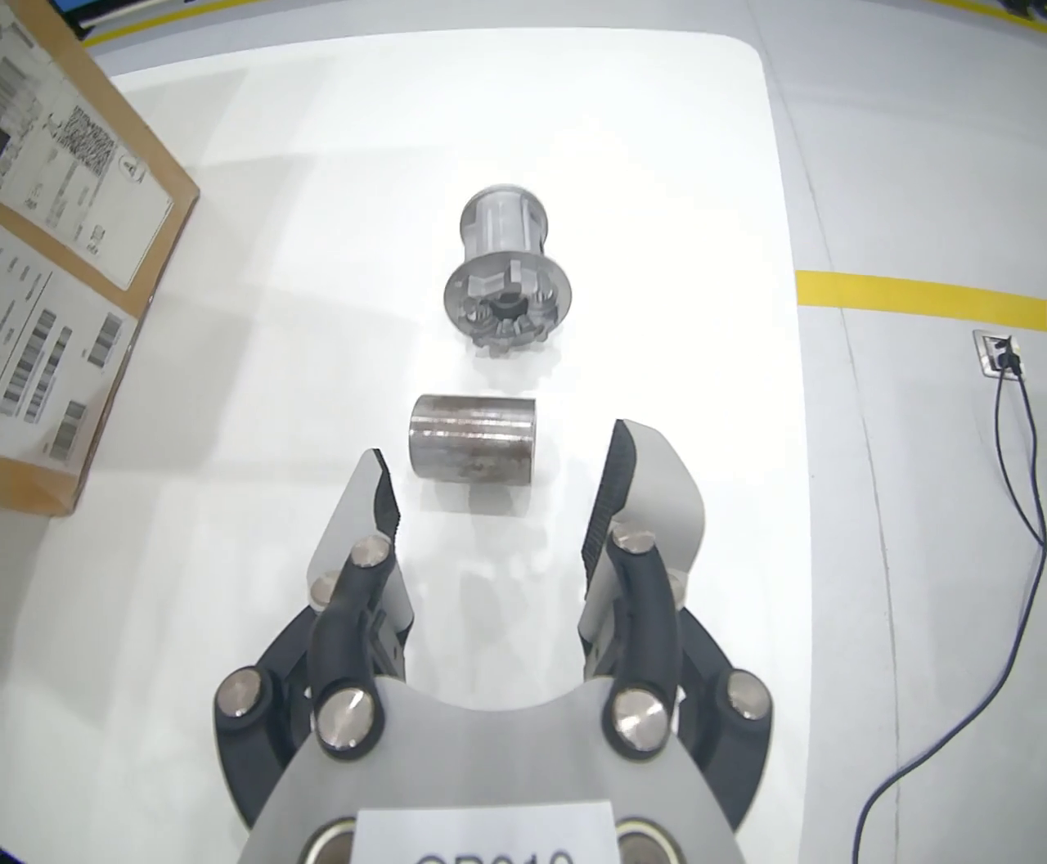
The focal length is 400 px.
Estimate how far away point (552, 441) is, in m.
0.19
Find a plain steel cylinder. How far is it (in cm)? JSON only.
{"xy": [460, 439], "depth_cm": 15.6}
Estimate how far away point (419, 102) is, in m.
0.27
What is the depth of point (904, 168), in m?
1.00
